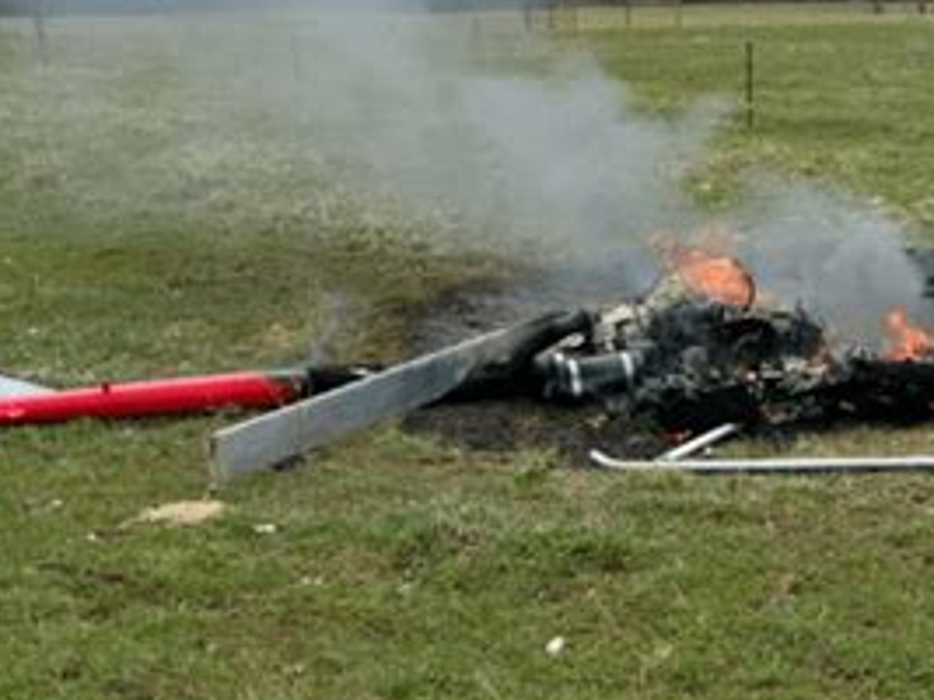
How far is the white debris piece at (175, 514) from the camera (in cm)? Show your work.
Edge pixels: (137, 515), (226, 510)
Physical size ≈ 32.2 cm
Size in pixels = √((226 - 137)² + (515 - 510)²) = 89 px
Focal length ≈ 1530 px
Distance from the camera = focal length × physical size / size in pixels = 1530 × 32.2 / 89 = 553.6 cm
